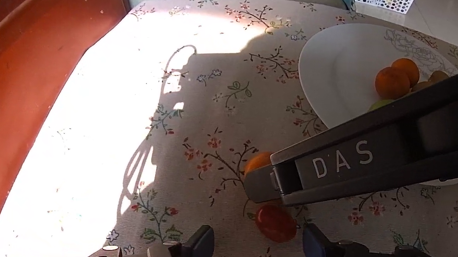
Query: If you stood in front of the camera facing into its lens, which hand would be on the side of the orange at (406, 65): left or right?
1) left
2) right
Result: 1
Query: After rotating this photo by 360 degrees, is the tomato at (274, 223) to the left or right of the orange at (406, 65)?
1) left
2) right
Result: 1
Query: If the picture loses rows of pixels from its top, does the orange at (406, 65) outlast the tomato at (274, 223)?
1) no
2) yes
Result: 1
